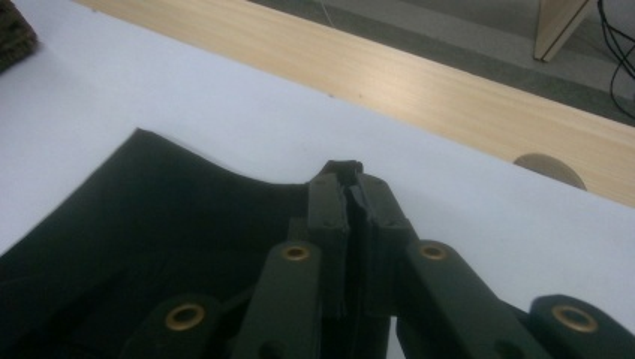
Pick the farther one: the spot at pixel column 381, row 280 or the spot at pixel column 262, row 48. the spot at pixel column 262, row 48
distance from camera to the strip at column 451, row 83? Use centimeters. 26.0 centimeters
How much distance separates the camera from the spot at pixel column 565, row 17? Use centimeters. 117.5 centimeters
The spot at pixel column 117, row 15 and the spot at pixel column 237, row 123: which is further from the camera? the spot at pixel column 117, row 15
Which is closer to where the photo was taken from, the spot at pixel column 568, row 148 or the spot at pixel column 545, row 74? the spot at pixel column 568, row 148
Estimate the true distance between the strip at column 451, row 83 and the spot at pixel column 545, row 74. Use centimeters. 129.7 centimeters
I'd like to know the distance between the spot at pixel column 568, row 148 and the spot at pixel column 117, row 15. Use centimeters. 37.6 centimeters
